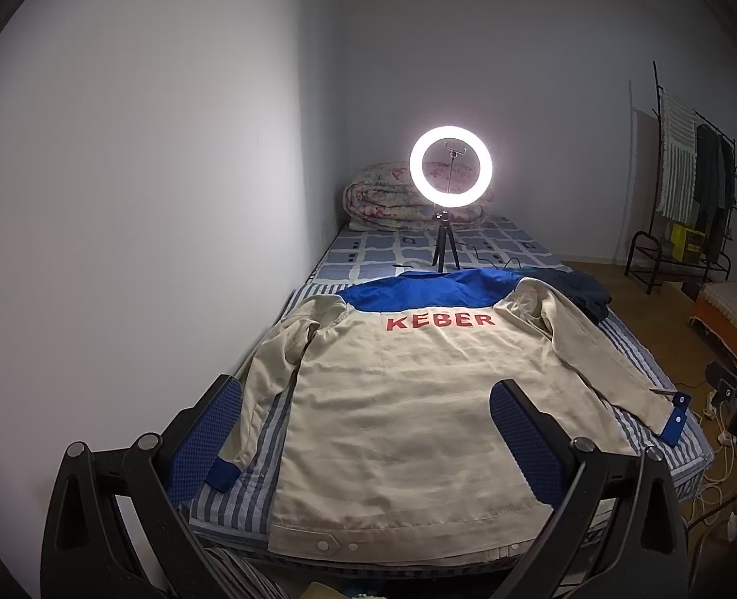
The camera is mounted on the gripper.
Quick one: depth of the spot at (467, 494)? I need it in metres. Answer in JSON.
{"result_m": 0.309}

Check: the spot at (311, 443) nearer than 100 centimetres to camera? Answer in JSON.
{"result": true}

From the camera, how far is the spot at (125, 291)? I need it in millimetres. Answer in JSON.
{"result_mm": 270}

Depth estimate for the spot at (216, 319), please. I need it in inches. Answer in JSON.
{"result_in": 19.2}

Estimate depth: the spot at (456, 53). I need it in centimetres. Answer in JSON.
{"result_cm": 139.1}

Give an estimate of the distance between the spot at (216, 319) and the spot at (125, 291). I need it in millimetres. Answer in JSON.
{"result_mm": 223}

